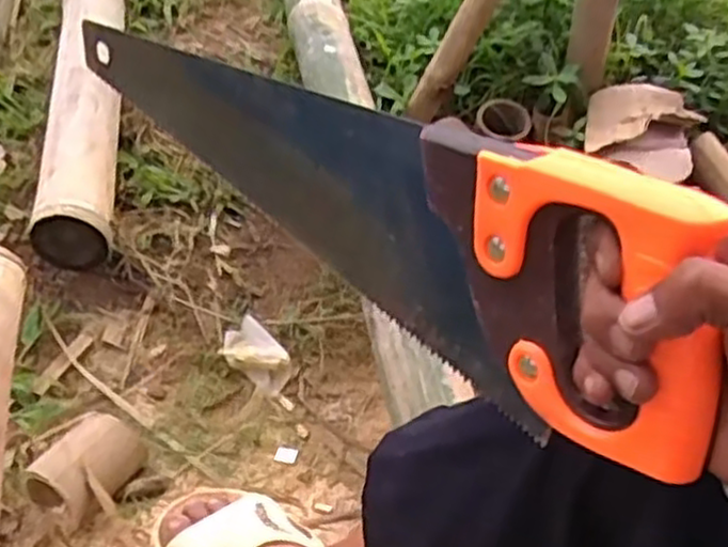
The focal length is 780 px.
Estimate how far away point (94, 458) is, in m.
0.70
